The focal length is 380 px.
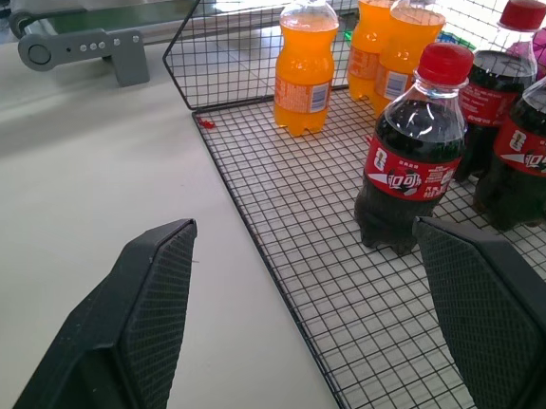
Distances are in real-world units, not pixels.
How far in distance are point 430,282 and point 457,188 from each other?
0.311 m

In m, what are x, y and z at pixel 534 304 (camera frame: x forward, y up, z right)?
(0.061, -0.017, 0.043)

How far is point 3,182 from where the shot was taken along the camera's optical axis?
14.01 inches

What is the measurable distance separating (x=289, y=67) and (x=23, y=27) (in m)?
0.357

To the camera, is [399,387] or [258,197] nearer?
[399,387]

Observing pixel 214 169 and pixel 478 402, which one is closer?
pixel 478 402

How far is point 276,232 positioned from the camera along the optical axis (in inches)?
12.67

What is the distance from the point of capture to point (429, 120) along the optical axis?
23.9 cm

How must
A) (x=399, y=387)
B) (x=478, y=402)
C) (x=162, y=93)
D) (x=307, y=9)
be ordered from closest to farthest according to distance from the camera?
(x=478, y=402)
(x=399, y=387)
(x=307, y=9)
(x=162, y=93)

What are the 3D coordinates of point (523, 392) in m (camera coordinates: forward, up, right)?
(0.061, -0.031, 0.042)

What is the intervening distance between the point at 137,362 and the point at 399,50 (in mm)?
416

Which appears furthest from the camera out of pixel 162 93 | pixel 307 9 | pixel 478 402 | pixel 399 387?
pixel 162 93

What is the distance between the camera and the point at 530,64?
12.14 inches

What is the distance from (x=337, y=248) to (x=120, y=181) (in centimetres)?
21.7

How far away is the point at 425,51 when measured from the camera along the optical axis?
0.759 ft

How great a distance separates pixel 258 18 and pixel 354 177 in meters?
0.318

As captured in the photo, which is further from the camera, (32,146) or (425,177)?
(32,146)

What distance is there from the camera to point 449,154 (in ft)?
0.814

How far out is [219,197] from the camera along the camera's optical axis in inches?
13.83

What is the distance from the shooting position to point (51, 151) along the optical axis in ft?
1.293

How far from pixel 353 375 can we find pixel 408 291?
83 mm

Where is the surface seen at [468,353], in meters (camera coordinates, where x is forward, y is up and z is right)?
(0.076, -0.030, 0.040)

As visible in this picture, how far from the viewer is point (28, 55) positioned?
42.4cm
